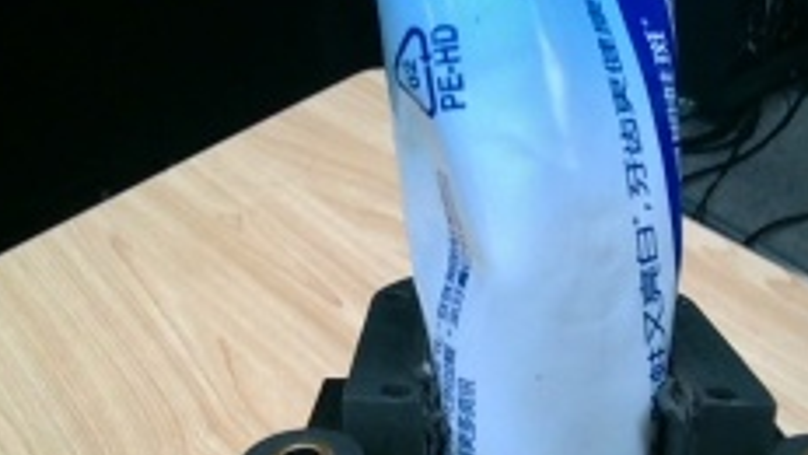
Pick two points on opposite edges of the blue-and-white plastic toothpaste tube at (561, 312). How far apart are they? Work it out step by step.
Real size ~ 2.6 cm
Edges: (424, 317), (673, 308)
Size in pixels = sqrt((673 - 424)**2 + (317 - 308)**2) = 249 px
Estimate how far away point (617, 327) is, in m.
0.08
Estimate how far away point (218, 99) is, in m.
0.66
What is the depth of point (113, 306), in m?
0.40
